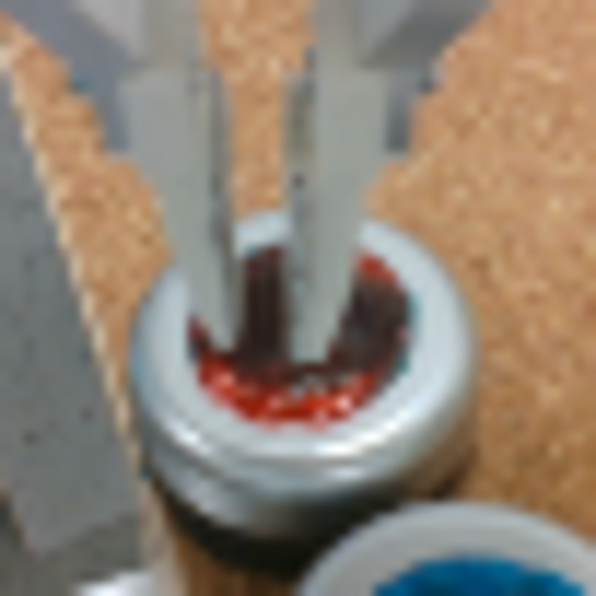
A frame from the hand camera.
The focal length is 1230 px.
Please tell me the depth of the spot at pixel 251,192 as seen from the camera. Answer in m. 0.314 metres
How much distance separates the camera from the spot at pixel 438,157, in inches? 12.5 inches
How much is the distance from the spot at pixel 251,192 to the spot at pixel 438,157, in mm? 49 millimetres
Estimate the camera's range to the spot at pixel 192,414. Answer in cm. 22.9 centimetres
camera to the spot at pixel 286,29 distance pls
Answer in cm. 35.2 centimetres
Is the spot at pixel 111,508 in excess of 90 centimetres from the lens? yes
